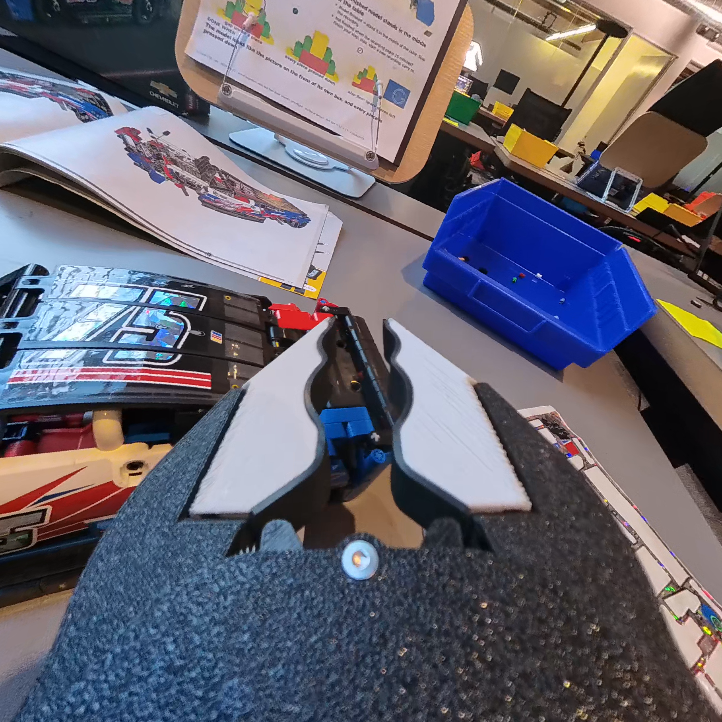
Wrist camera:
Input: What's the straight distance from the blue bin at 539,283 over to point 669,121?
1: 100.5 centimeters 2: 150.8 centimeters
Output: 2
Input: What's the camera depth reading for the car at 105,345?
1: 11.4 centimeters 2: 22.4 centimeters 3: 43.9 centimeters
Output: 1
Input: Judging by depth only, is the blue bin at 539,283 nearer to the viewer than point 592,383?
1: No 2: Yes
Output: 1
